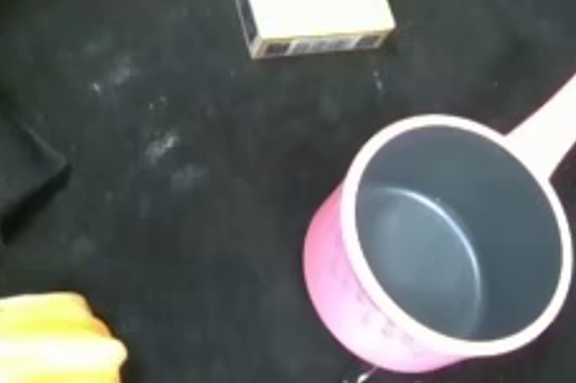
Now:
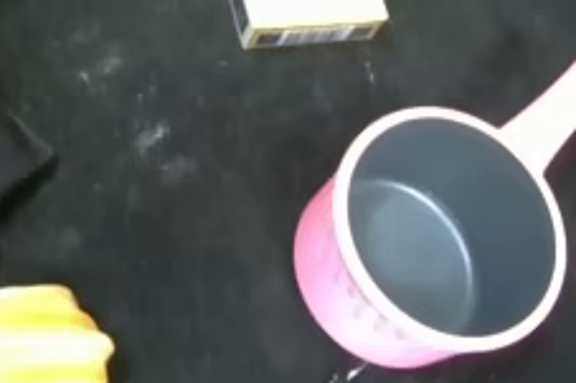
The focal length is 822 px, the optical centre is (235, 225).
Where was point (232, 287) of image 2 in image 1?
[242, 294]
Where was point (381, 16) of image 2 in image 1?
[388, 25]
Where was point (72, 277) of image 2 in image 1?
[85, 285]
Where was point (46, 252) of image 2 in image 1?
[60, 260]
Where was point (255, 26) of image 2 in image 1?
[263, 36]
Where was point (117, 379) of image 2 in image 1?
out of view
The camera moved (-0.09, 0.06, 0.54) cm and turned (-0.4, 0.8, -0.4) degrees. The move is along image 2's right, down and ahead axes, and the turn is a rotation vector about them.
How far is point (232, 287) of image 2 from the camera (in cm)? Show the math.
In image 1: (242, 294)
Lens distortion: small
Corrected for the turn = (242, 294) rotated by (0.4, -0.8, 0.4) degrees = (230, 288)
Parallax in x = 230 − 232 = -2 px, too small to triangulate
Depth ≈ 30.5 cm
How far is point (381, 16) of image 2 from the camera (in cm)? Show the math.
In image 1: (388, 25)
Lens distortion: small
Corrected for the turn = (388, 25) rotated by (0.4, -0.8, 0.4) degrees = (378, 20)
Parallax in y = 20 − 16 = 4 px, too small to triangulate
Depth ≈ 34.5 cm
